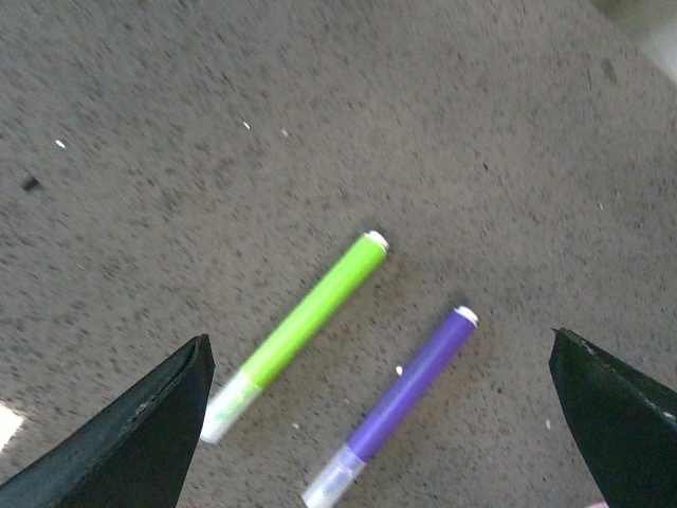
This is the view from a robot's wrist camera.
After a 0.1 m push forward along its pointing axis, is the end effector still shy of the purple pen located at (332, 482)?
Nope
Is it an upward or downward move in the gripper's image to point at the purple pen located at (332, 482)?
Down in the wrist-cam view.
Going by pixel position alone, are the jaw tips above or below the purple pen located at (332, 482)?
The jaw tips appear above the purple pen located at (332, 482) in the photo.
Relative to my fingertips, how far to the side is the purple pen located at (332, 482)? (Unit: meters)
0.012 m left, approximately.
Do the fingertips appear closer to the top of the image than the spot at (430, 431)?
Yep.
